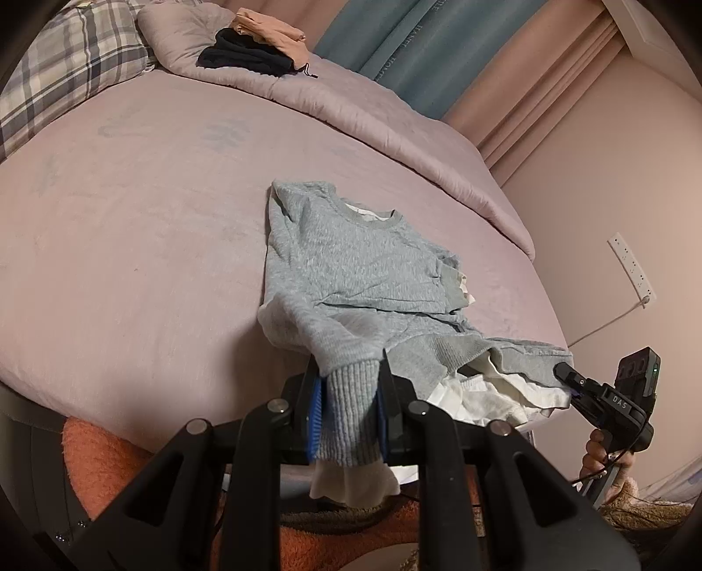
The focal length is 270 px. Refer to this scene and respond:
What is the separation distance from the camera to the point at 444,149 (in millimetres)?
985

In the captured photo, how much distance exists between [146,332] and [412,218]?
528mm

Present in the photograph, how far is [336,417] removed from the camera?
9.0cm

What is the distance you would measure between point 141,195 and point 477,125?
1726 millimetres

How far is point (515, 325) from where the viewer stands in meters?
0.565

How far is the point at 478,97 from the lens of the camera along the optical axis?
1.153 metres

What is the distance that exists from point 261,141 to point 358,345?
494mm

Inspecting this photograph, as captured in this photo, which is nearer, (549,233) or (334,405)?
(334,405)

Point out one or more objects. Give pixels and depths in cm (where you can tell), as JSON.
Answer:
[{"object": "orange fuzzy fabric", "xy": [109, 460]}, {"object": "ribbed grey sleeve cuff", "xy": [351, 408], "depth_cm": 9.0}, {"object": "dark garment", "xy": [246, 55]}, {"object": "mauve bed", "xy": [131, 245], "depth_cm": 21.4}, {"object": "wall socket", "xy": [632, 272]}, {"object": "folded peach garment", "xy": [267, 26]}]

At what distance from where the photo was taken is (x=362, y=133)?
664 millimetres

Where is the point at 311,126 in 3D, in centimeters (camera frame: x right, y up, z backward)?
(-10.2, 41.1, -59.7)

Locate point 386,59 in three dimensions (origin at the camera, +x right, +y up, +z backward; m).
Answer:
(0.182, 1.182, -1.018)

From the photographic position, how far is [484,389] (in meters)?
0.206

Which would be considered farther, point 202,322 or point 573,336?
point 573,336

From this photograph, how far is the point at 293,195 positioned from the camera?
344 mm

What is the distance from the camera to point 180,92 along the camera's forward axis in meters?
0.415

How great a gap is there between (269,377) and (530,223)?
1.787 meters

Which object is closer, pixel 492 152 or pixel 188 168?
pixel 188 168
